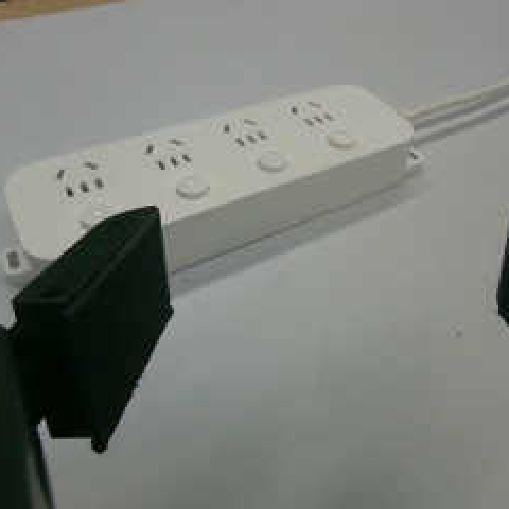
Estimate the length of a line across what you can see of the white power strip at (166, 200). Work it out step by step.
Physical size ≈ 19.5 cm
Endpoints: (19, 239), (413, 136)
Size in the image = √((413 − 19)² + (239 − 136)²) = 407 px
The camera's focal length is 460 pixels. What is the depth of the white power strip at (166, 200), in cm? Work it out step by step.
Distance from the camera = focal length × physical size ÷ size in the image = 460 × 19.5 ÷ 407 = 22.0 cm
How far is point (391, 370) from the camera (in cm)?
19.0
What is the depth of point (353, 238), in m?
0.241
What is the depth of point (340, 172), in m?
0.235
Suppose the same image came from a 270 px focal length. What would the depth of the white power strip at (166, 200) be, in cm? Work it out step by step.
Distance from the camera = focal length × physical size ÷ size in the image = 270 × 19.5 ÷ 407 = 12.9 cm
